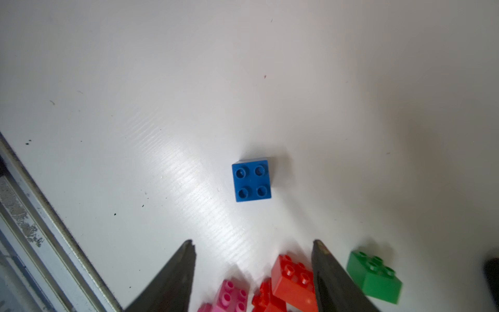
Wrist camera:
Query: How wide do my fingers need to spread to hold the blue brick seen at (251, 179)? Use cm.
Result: 3.2 centimetres
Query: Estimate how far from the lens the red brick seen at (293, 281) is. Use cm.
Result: 16.3 centimetres
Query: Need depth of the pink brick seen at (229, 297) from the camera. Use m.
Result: 0.172 metres
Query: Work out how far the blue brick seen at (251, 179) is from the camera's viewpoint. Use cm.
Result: 15.2 centimetres
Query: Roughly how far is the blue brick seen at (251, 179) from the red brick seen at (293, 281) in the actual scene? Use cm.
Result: 9.9 centimetres
